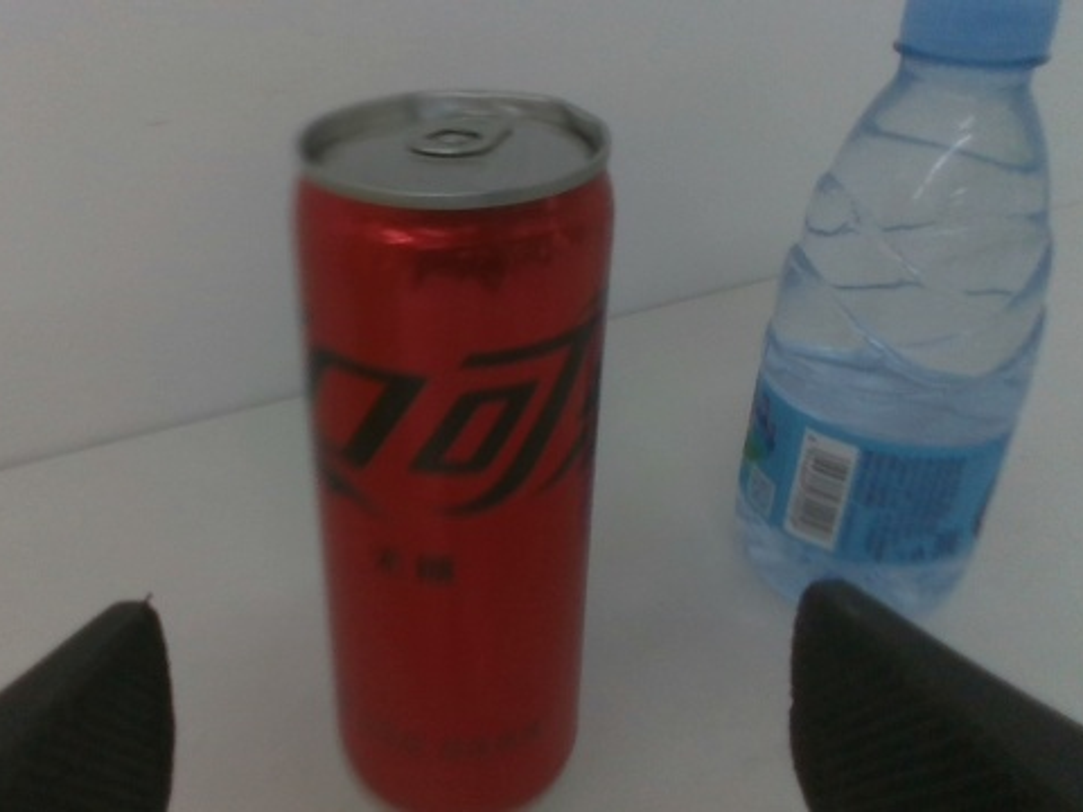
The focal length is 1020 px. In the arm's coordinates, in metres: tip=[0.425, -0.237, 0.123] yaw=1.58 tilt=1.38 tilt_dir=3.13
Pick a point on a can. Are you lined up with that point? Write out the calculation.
Can: pixel (450, 452)
Going straight down, the gripper lands: below the image
Gap right in the image ≈ -0.003 m
Gap up in the image ≈ 0.052 m
Image right, in the arm's axes = (cos(yaw), sin(yaw)) = (cos(1.58), sin(1.58)) = (-0.009, 1.000)
Image up, in the arm's axes = (-sin(yaw), cos(yaw)) = (-1.000, -0.009)
Move = gap right × image right + gap up × image up = -0.003 × (-0.009, 1.000) + 0.052 × (-1.000, -0.009) = (-0.052, -0.003) m
New position = tip + move = (0.425, -0.237) + (-0.052, -0.003) = (0.373, -0.240) m
Length of the move = √((-0.052)² + (-0.003)²) = 0.052 m
Lined up (within 0.02 m)? 0.052 ≥ 0.02, so no
